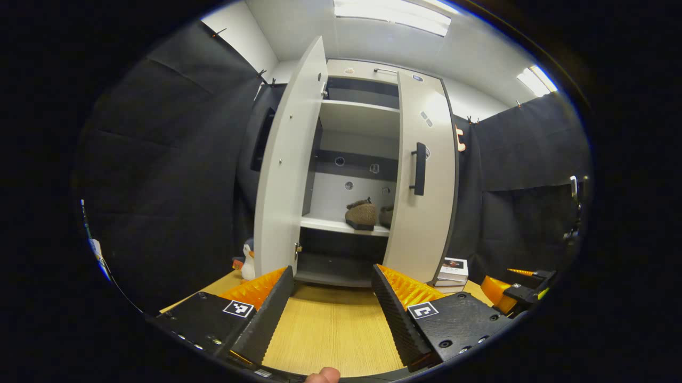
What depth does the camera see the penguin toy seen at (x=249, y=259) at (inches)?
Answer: 20.2 inches.
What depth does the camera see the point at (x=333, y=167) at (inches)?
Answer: 29.6 inches.
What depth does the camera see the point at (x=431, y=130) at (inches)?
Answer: 16.1 inches.
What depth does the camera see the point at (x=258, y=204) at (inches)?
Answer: 9.0 inches.
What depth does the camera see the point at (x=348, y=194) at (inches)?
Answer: 29.8 inches.
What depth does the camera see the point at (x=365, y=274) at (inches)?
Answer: 20.1 inches.
